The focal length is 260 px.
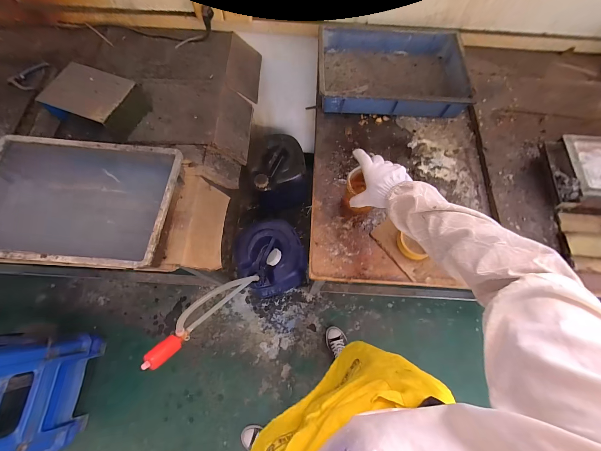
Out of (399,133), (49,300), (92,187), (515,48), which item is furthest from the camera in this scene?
(49,300)

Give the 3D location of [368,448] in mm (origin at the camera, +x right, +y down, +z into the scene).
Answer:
(63, 206, 241)

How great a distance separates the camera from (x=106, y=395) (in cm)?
118.5

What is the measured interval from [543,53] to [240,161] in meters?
1.142

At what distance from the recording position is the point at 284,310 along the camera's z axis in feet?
4.379

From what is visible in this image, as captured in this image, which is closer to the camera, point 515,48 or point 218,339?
point 515,48

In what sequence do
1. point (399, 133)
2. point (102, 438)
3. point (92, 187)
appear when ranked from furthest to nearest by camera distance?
point (102, 438), point (399, 133), point (92, 187)

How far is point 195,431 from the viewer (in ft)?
3.766

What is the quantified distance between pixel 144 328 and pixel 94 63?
3.682 ft

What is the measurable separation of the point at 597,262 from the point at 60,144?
1.349 m

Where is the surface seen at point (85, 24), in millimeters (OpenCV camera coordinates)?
(-710, -663, 862)

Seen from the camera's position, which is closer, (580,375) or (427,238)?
(580,375)

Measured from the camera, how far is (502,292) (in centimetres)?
28.3

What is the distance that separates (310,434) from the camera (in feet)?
1.586

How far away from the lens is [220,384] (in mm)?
1210

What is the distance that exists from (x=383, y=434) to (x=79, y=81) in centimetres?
96.9

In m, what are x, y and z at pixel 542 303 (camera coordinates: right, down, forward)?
(0.235, 0.076, 0.254)

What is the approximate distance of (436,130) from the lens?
2.618 ft

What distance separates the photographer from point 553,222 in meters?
0.678

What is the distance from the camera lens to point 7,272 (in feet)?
4.417

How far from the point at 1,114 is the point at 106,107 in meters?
0.388

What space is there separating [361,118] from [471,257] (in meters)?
0.591

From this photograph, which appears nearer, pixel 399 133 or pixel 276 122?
pixel 399 133
